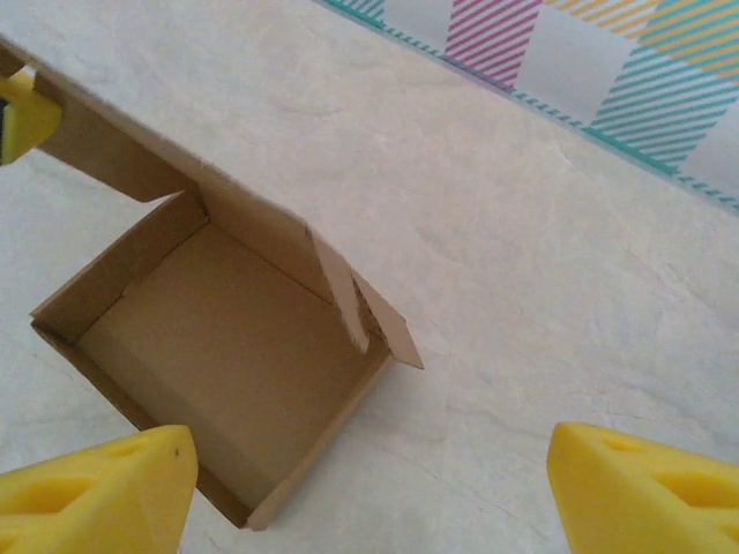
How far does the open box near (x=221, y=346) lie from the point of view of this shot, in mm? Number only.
324
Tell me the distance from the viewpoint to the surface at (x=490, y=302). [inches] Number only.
13.5
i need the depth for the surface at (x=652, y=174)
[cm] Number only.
40.2
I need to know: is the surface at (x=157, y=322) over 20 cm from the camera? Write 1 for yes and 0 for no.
1
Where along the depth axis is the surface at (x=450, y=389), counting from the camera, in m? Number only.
0.312
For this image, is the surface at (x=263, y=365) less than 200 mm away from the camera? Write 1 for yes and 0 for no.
0
